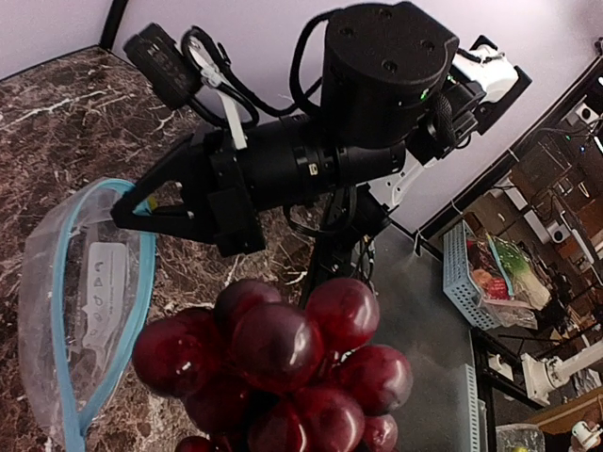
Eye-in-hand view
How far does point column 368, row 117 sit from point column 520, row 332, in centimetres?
They're about 348.4 cm apart.

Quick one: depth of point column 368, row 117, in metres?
About 0.143 m from the camera.

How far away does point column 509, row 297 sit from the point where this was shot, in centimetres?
About 63.9 cm from the camera.

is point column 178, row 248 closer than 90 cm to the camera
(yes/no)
yes

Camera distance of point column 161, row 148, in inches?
21.3 in or so.

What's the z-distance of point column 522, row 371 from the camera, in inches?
It's roughly 29.2 in from the lens.

